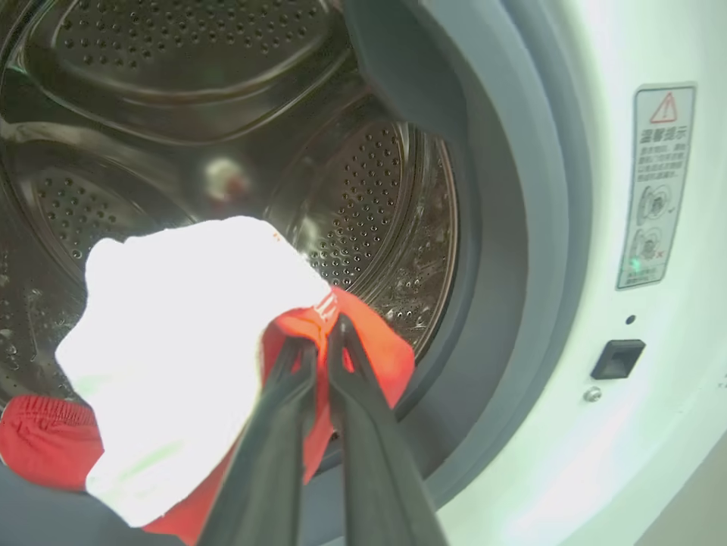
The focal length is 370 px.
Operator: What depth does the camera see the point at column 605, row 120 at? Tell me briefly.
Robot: Looks like 13.2cm.
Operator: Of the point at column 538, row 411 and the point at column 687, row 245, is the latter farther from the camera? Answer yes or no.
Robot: no
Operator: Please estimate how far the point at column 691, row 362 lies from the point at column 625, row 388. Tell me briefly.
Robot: Looks like 3.1cm.
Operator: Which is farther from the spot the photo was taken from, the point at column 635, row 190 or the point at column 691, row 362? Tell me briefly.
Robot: Probably the point at column 691, row 362.
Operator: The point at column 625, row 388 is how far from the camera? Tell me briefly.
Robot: Maybe 20.5cm.
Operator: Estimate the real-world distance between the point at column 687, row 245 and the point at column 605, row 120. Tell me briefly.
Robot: That's roughly 8.0cm.
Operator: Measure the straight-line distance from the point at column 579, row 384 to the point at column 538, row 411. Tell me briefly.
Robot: Just about 2.4cm.
